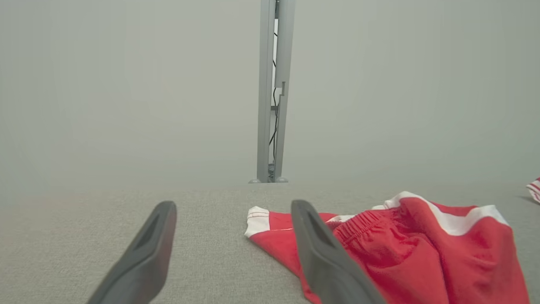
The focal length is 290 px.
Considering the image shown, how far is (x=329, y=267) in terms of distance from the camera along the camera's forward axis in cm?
7.4

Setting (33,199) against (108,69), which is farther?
(108,69)

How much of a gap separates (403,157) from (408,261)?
684mm

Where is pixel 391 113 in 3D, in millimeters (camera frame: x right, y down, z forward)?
(310, -97, 801)

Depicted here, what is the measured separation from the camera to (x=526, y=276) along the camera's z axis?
11.31 inches

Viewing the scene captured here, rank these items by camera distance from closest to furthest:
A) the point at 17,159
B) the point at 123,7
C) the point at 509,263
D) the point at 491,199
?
the point at 509,263, the point at 491,199, the point at 123,7, the point at 17,159

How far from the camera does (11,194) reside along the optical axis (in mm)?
748

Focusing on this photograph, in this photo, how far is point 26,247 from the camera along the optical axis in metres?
0.29

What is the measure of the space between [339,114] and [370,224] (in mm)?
564

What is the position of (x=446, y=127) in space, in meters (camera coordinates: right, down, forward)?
(0.467, -0.063, 0.826)

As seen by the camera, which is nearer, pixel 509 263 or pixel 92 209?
pixel 509 263

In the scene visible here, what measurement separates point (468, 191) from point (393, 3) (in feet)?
1.51

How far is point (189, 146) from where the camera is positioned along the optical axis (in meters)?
0.76

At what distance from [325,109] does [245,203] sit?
1.471 feet

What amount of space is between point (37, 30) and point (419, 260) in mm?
848

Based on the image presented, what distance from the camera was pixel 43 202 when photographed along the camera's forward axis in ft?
1.34

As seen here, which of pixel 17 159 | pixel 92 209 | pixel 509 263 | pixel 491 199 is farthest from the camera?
pixel 17 159

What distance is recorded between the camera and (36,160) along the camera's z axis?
0.73 meters

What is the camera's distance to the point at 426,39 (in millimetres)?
750

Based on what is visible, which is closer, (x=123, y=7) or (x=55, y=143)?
(x=123, y=7)

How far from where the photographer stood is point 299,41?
28.52 inches

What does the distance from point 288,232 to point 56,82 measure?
70.3 centimetres

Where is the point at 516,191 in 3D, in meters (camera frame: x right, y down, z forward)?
(0.405, 0.067, 0.501)
